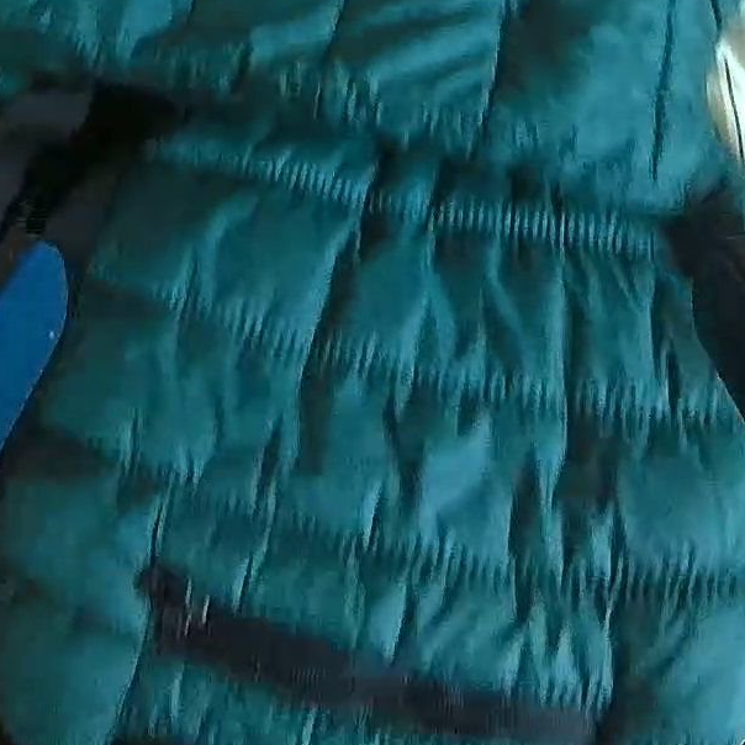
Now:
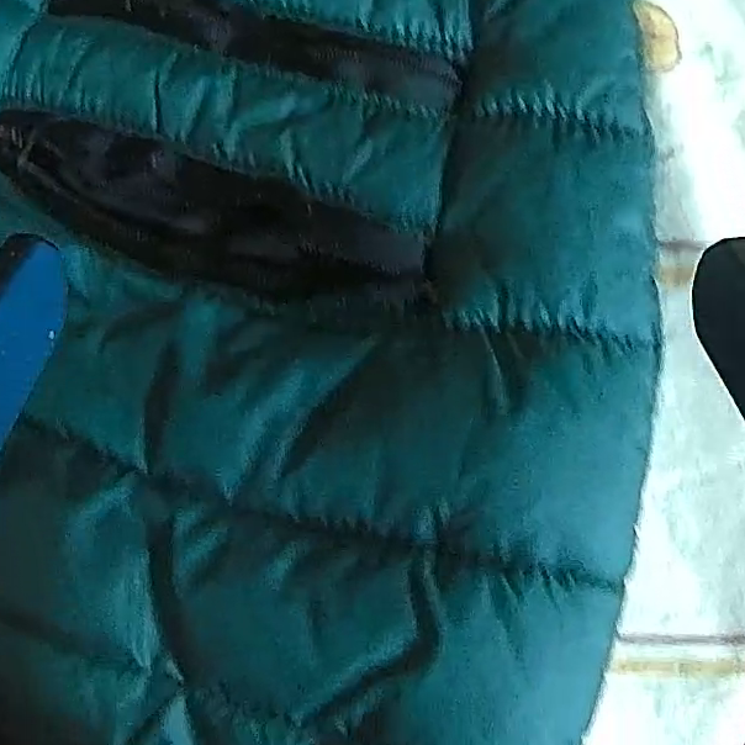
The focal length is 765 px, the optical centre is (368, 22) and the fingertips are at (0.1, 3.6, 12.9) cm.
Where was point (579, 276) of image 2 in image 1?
out of view
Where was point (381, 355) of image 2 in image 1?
out of view
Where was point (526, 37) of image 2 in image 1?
[665, 702]
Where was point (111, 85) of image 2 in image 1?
[247, 738]
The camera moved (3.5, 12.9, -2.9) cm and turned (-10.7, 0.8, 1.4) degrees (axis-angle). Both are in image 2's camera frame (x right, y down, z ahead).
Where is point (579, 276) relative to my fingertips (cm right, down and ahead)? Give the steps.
Match in image 1: out of view, so can't triangulate
Depth by eye ≈ 14.0 cm
Right of the camera ≈ 4.1 cm
Down from the camera ≈ 5.0 cm
From the fingertips = (right, down, depth) − fingertips = (4.1, 5.0, 14.0) − (0.1, 3.6, 12.9) = (4.0, 1.4, 1.1) cm
Would the fingertips close on that exact spot? maybe
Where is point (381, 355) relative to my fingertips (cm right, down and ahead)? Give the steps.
Match in image 1: out of view, so can't triangulate
Depth by eye ≈ 13.4 cm
Right of the camera ≈ 0.3 cm
Down from the camera ≈ 6.3 cm
From the fingertips = (right, down, depth) − fingertips = (0.3, 6.3, 13.4) − (0.1, 3.6, 12.9) = (0.2, 2.7, 0.5) cm
Would the fingertips close on that exact spot? no
